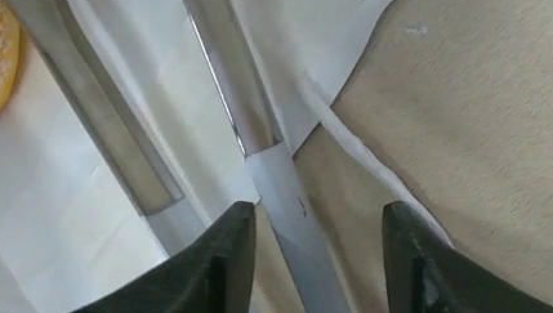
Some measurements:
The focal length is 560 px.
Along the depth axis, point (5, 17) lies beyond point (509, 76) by 7 cm.
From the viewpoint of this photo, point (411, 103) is 14 cm away.
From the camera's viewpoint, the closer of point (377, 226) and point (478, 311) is point (478, 311).
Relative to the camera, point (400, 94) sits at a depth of 14 cm.
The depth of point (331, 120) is 15 cm.
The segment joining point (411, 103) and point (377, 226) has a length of 4 cm.
